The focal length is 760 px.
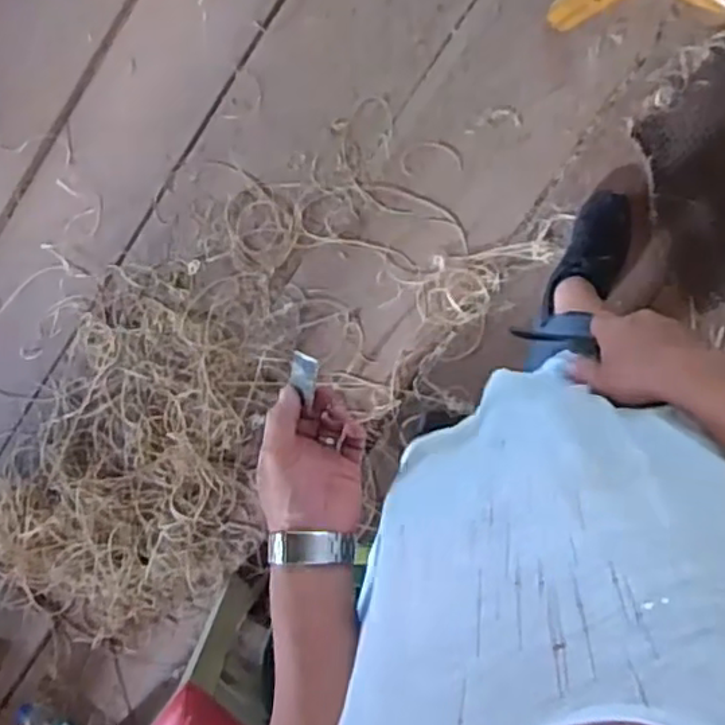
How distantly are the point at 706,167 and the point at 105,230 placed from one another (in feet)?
3.618

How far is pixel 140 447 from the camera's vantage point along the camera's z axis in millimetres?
1471

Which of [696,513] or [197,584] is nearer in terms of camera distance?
[696,513]

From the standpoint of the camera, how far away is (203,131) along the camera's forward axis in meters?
1.422

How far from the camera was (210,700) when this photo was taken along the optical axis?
3.621 ft

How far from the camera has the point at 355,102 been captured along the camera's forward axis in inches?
54.32

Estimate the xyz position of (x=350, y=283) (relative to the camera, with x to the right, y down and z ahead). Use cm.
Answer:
(-2.4, -14.8, 141.2)

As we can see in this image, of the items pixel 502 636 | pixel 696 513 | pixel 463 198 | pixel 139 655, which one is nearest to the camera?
pixel 502 636

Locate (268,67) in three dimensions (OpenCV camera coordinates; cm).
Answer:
(-17.7, -55.2, 139.9)

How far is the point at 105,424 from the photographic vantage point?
4.867 ft

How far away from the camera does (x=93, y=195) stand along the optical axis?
1465 mm

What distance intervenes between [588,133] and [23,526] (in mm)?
1293

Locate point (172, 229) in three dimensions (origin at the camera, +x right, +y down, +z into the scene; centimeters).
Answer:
(-36.7, -25.8, 144.1)

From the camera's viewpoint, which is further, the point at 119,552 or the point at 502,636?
the point at 119,552

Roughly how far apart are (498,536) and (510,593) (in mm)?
54

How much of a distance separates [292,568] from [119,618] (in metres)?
1.064

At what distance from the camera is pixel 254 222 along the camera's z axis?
143.0 cm

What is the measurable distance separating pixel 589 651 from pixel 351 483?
0.335m

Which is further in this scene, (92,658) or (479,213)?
(92,658)

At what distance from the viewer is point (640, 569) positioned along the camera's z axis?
0.338 m

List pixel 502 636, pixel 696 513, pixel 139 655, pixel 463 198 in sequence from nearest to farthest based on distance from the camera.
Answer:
pixel 502 636, pixel 696 513, pixel 463 198, pixel 139 655

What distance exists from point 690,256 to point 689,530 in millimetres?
1089

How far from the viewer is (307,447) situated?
2.036 feet
